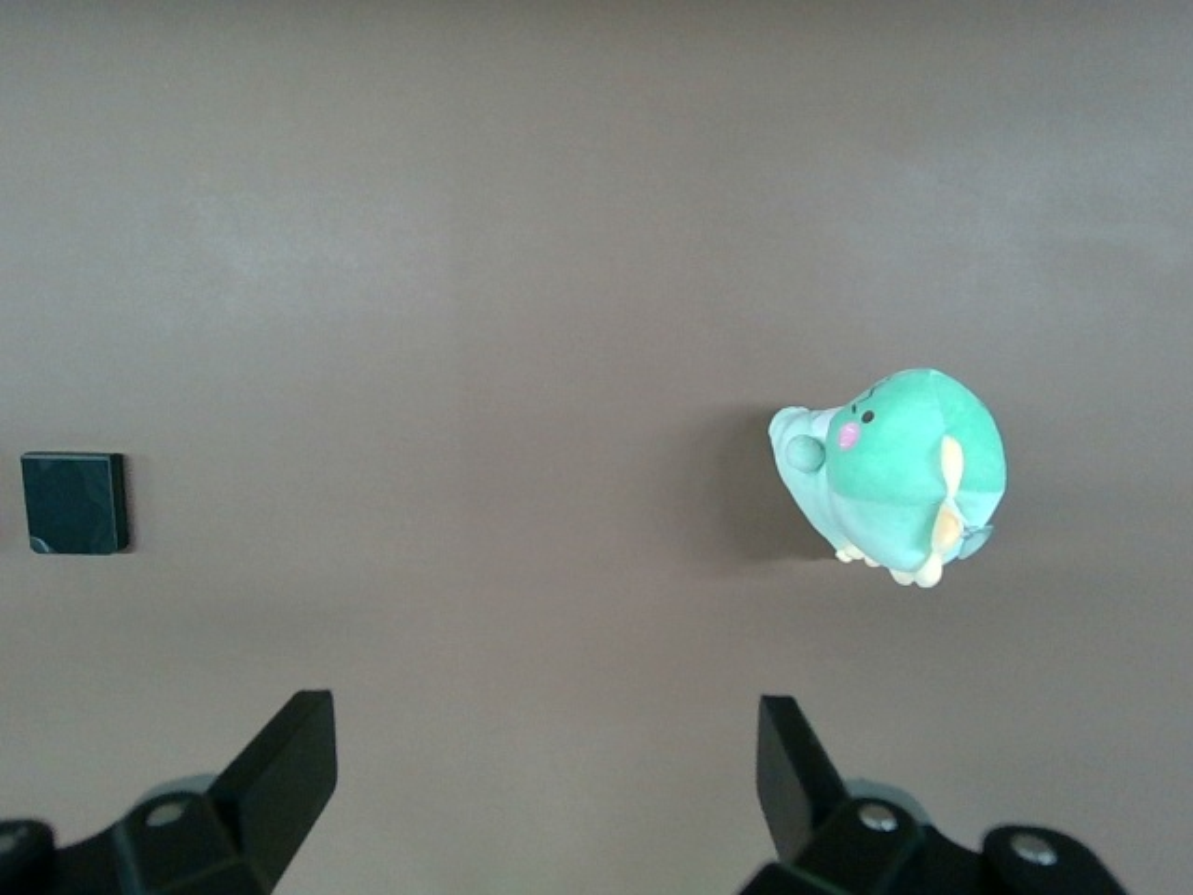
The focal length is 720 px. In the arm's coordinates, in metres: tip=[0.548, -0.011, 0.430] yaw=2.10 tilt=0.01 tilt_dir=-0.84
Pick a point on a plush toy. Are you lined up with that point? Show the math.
Plush toy: pixel (897, 474)
Where the gripper would land: (590, 460)
Error right in the picture ≈ 0.183 m
Error up in the picture ≈ 0.014 m
Picture right, in the arm's axes = (cos(yaw), sin(yaw)) = (cos(2.10), sin(2.10)) = (-0.505, 0.863)
Picture up, in the arm's axes = (-sin(yaw), cos(yaw)) = (-0.863, -0.505)
Move = error right · picture right + error up · picture up = 0.183 · (-0.505, 0.863) + 0.014 · (-0.863, -0.505) = (-0.104, 0.151) m
New position = tip + move = (0.548, -0.011) + (-0.104, 0.151) = (0.444, 0.140) m
Distance to move = √((-0.104)² + 0.151²) = 0.183 m
Lined up (within 0.02 m)? 0.183 ≥ 0.02, so no
